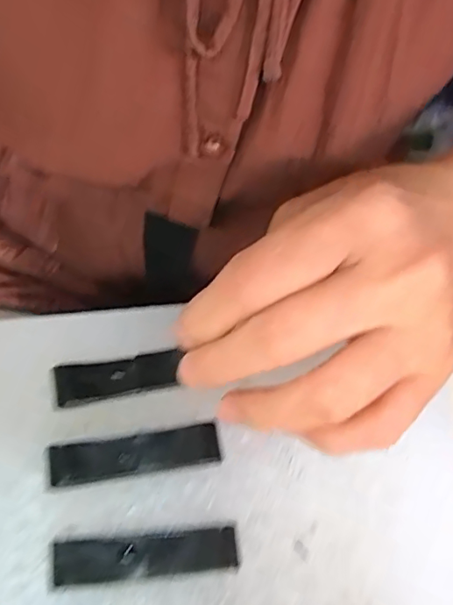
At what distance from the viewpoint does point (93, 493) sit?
187mm

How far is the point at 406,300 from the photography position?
159mm

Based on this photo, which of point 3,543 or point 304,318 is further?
point 3,543

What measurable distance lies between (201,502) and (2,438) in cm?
8.2

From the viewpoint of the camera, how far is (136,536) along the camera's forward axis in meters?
0.178

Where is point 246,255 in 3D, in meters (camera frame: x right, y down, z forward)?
(0.006, -0.012, 0.162)

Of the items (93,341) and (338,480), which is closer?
(338,480)

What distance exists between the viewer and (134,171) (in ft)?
0.867

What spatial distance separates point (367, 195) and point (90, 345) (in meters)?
0.120

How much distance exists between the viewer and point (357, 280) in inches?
6.10

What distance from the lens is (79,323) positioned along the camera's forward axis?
0.715ft

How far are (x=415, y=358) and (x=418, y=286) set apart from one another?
0.022m

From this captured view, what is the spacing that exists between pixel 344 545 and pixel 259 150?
0.168 meters

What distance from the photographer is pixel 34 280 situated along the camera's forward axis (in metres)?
0.363

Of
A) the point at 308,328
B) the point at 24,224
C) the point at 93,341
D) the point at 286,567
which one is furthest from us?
the point at 24,224

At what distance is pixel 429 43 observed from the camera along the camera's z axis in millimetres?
244

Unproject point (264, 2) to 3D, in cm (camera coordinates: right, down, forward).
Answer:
(1.2, -9.8, 20.0)

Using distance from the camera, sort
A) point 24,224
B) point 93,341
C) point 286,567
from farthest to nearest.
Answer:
point 24,224
point 93,341
point 286,567

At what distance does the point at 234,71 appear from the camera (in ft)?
0.732

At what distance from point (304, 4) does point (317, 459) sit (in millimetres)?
160

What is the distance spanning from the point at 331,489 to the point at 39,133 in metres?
0.208

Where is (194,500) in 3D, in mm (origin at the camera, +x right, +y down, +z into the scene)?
(-12, 74, 186)

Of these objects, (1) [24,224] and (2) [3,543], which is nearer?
(2) [3,543]
